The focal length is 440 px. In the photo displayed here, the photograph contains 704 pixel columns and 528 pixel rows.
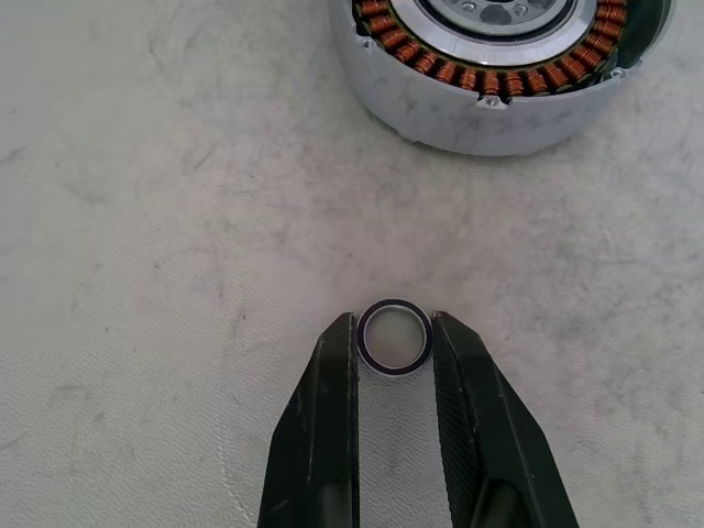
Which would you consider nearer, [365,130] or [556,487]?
[556,487]

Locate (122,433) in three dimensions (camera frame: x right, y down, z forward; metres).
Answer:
(-0.052, 0.040, 0.100)

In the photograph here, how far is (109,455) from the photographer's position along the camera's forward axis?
0.099 meters

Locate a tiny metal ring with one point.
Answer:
[395,336]

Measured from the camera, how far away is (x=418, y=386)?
0.342 ft

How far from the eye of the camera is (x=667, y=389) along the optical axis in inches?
4.04

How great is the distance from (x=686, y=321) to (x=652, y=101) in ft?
0.210

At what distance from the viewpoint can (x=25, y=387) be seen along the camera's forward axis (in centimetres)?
10.3

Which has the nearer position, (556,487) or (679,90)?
(556,487)

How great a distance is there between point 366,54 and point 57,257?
0.095 metres

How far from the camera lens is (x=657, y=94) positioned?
0.126 m

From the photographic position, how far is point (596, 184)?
11.8 cm

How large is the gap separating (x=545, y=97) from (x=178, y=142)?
0.312 ft

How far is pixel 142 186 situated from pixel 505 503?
11.1 cm

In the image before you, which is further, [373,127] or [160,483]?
[373,127]

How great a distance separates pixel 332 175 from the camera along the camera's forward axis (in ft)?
0.390

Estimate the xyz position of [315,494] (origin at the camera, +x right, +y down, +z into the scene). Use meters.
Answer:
(-0.004, 0.033, 0.060)

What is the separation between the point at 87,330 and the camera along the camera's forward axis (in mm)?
108
